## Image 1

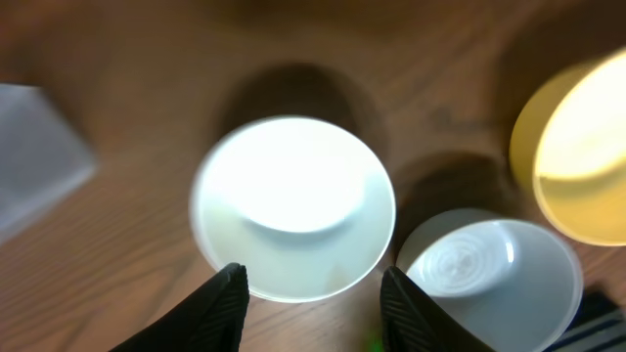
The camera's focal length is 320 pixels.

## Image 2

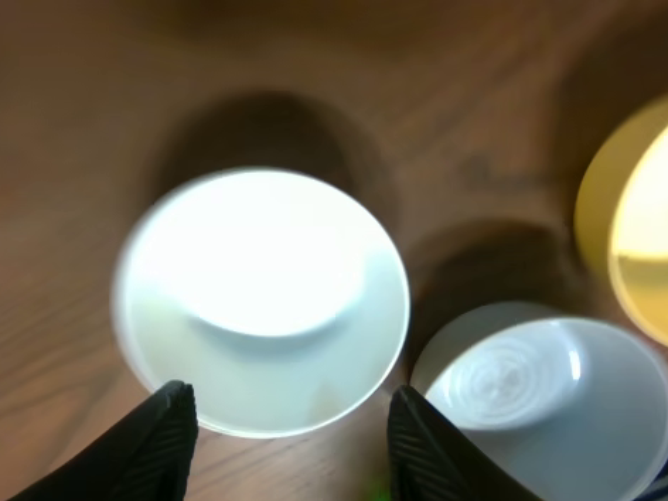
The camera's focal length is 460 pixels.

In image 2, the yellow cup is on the right.
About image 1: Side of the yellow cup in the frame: right.
